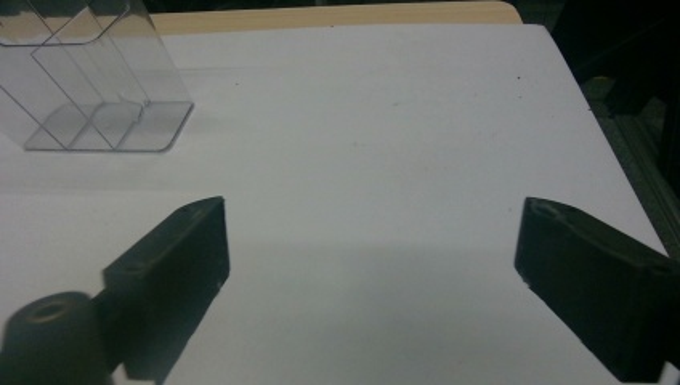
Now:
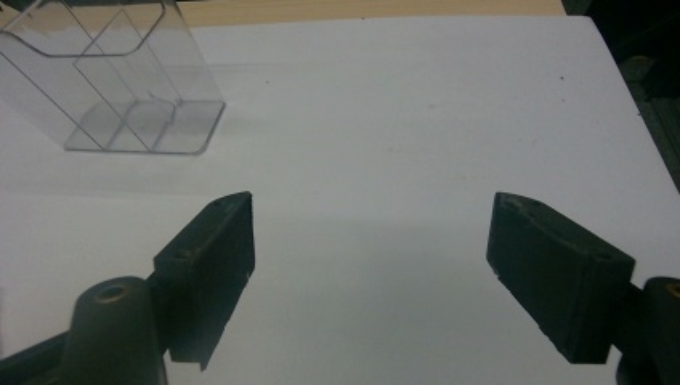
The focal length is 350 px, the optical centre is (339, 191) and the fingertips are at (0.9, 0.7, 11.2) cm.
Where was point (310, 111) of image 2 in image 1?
[277, 110]
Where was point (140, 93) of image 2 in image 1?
[108, 96]
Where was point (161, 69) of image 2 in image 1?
[131, 74]
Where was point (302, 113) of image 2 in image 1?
[269, 111]
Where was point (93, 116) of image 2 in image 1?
[58, 116]
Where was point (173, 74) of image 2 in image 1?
[142, 78]
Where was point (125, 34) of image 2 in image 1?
[87, 27]
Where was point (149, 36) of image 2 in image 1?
[115, 34]
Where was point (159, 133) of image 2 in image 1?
[125, 132]
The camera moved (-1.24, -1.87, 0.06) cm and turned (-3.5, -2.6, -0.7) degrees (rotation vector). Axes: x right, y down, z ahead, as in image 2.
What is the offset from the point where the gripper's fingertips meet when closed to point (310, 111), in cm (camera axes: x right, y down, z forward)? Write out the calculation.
Same point in image 1: (277, 110)
Lens distortion: small
With the camera's turn undone = (277, 110) rotated by (3.5, 2.6, 0.7) degrees = (294, 87)
Parallax in y = 87 - 111 = -24 px
Pixels from centre = 87 - 191 = -104 px
Depth = (focal length × move down - pixels from centre × move ahead) / parallax = (350 × (-1.87) - (-104) × 0.06) / (-24) = (-654.5 - (-6.24)) / (-24) = -648.26 / (-24) = 27.0 cm
Right of the camera = (x - centre x) × depth / focal length = (310 - 339) × 27.0 / 350 = -2.2 cm
Down from the camera = (y - centre y) × depth / focal length = (111 - 191) × 27.0 / 350 = -6.2 cm
From the fingertips = (right, down, depth) - fingertips = (-2.2, -6.2, 27.0) - (0.9, 0.7, 11.2) = (-3.1, -6.9, 15.8) cm
Would closing now pinch that exact spot? no
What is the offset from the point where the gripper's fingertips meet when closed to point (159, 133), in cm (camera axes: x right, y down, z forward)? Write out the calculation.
Same point in image 1: (125, 132)
Lens distortion: small
With the camera's turn undone = (125, 132) rotated by (3.5, 2.6, 0.7) degrees = (145, 109)
Parallax in y = 109 - 133 = -24 px
Pixels from centre = 109 - 191 = -82 px
Depth = (focal length × move down - pixels from centre × move ahead) / parallax = (350 × (-1.87) - (-82) × 0.06) / (-24) = (-654.5 - (-4.92)) / (-24) = -649.58 / (-24) = 27.1 cm
Right of the camera = (x - centre x) × depth / focal length = (159 - 339) × 27.1 / 350 = -13.9 cm
Down from the camera = (y - centre y) × depth / focal length = (133 - 191) × 27.1 / 350 = -4.5 cm
From the fingertips = (right, down, depth) - fingertips = (-13.9, -4.5, 27.1) - (0.9, 0.7, 11.2) = (-14.8, -5.2, 15.9) cm
Would closing now pinch that exact spot? no
